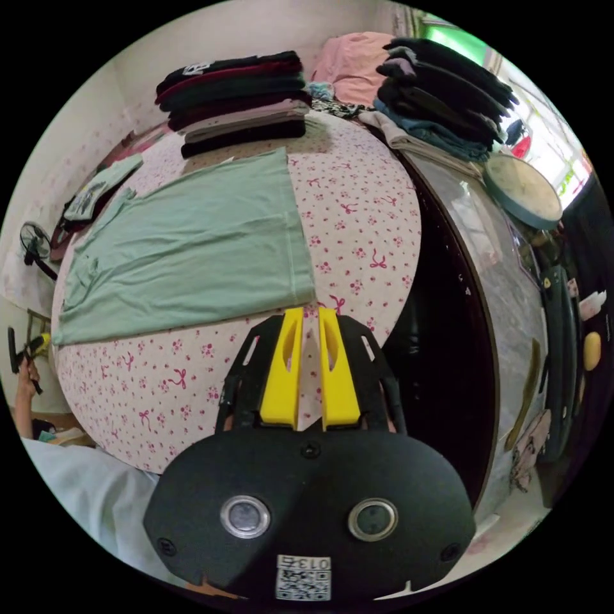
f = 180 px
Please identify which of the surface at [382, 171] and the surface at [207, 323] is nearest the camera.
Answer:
The surface at [207, 323]
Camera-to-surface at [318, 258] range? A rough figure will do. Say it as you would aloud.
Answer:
Twenty-five centimetres
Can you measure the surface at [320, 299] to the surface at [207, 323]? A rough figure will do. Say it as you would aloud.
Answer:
Sixteen centimetres
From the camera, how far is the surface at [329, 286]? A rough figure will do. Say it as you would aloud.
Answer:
Twenty-four centimetres
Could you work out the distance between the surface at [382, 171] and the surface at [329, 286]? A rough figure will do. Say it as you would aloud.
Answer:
Thirty-five centimetres
